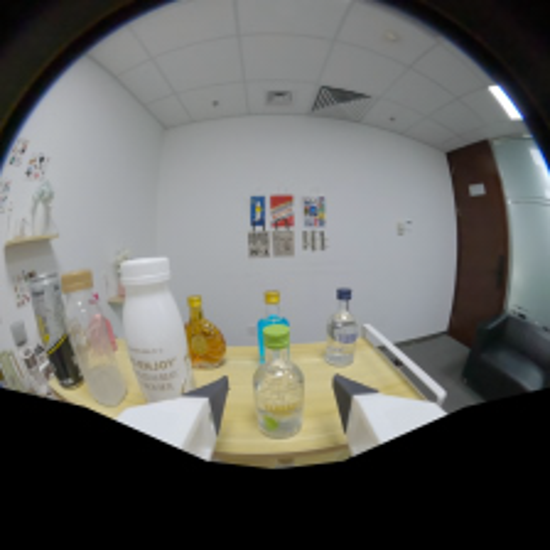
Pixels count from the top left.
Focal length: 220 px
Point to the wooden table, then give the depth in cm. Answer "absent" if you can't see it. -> (322,433), 14.2 cm
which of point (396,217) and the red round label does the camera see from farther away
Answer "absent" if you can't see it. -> absent
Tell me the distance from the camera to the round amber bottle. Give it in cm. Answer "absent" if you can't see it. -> 24.4 cm.
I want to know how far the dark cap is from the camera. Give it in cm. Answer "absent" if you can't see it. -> 24.5 cm.
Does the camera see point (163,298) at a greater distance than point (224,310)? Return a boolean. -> False
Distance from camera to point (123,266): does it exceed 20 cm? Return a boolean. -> False
